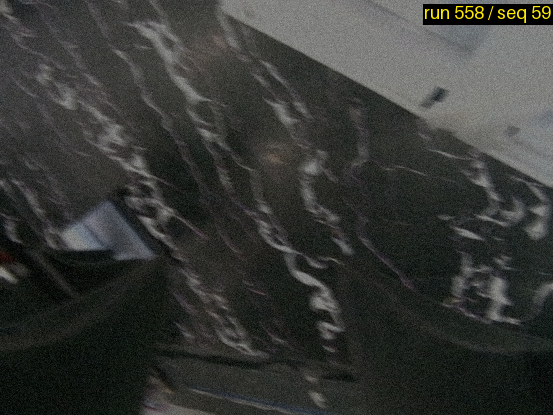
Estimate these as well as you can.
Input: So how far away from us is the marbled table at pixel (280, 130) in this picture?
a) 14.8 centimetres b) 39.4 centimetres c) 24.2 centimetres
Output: c) 24.2 centimetres
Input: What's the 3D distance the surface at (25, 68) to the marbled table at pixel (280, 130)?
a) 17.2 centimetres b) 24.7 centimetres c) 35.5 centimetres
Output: b) 24.7 centimetres
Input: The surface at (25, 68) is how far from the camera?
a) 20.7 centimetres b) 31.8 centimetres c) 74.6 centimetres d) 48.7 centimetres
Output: b) 31.8 centimetres
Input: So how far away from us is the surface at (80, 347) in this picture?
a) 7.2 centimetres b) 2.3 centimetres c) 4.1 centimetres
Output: a) 7.2 centimetres
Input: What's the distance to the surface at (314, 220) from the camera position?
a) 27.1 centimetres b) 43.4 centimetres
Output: a) 27.1 centimetres
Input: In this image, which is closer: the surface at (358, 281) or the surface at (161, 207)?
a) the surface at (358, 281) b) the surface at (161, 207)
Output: a) the surface at (358, 281)
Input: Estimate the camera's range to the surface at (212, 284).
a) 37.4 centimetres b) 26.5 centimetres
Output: a) 37.4 centimetres
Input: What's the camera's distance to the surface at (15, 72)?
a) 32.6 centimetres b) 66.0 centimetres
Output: a) 32.6 centimetres
